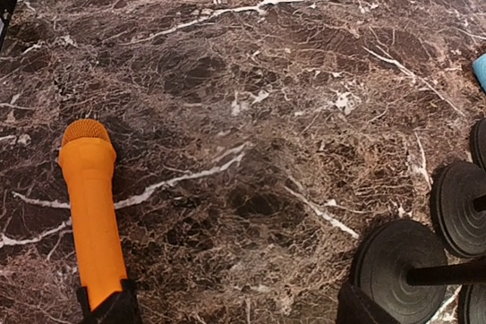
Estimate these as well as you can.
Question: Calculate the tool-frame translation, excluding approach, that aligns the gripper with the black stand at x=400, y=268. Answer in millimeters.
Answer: right 149; down 106

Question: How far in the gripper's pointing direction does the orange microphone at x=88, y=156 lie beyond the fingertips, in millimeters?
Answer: 133

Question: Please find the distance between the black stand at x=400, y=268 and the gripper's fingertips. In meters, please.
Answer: 0.210

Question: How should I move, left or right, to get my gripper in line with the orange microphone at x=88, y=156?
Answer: left

